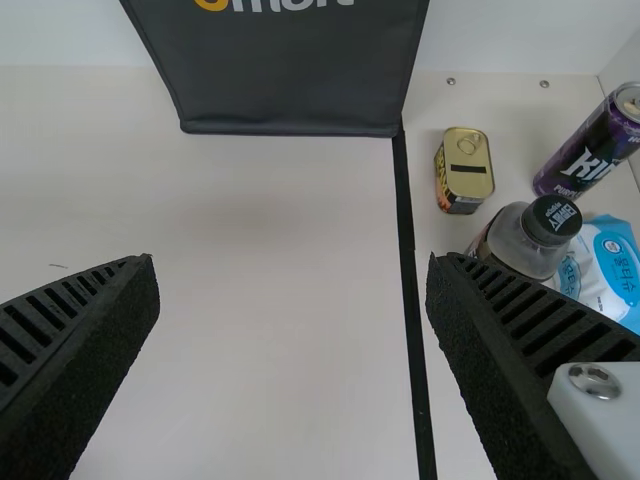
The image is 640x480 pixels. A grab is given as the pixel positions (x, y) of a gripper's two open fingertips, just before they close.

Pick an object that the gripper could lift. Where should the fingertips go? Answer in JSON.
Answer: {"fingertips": [[430, 197], [495, 198]]}

